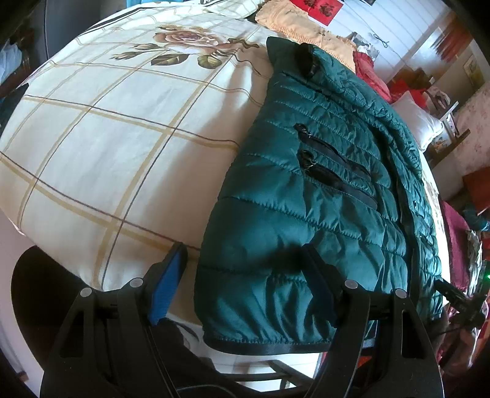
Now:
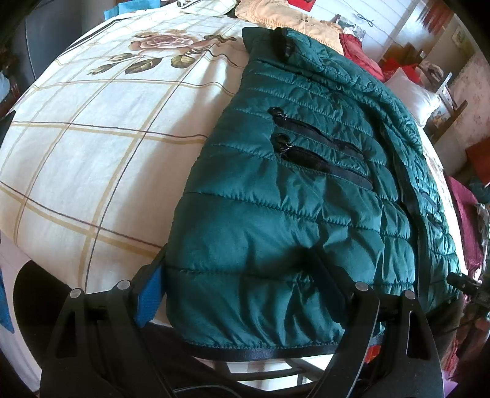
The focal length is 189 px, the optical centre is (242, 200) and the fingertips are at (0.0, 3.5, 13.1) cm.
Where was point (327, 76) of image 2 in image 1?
[345, 98]
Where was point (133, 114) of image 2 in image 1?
[160, 108]
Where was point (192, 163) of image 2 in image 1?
[226, 169]
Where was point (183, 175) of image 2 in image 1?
[215, 179]
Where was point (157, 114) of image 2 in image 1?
[186, 113]
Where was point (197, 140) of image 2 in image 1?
[228, 145]
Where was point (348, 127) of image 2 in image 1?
[359, 149]
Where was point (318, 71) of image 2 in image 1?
[337, 92]
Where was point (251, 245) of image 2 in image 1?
[281, 250]
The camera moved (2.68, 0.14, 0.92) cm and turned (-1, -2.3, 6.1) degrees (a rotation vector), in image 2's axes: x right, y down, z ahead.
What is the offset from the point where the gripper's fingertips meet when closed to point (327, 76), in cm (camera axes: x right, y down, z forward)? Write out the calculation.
Same point in image 1: (345, 98)
Lens distortion: too large to triangulate
Depth ≈ 21.0 cm
Right of the camera ≈ 12.5 cm
Down from the camera ≈ -18.1 cm
Offset = (right, down, depth) − fingertips = (12.5, -18.1, 21.0) − (0.0, 3.5, 13.1) = (12.5, -21.6, 7.9) cm
Between the fingers? no
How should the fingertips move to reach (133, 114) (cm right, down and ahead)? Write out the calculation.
Same point in image 1: (160, 108)
Lens distortion: too large to triangulate
Depth ≈ 15.7 cm
Right of the camera ≈ -11.3 cm
Down from the camera ≈ -8.9 cm
Offset = (right, down, depth) − fingertips = (-11.3, -8.9, 15.7) − (0.0, 3.5, 13.1) = (-11.3, -12.4, 2.6) cm
Between the fingers? no
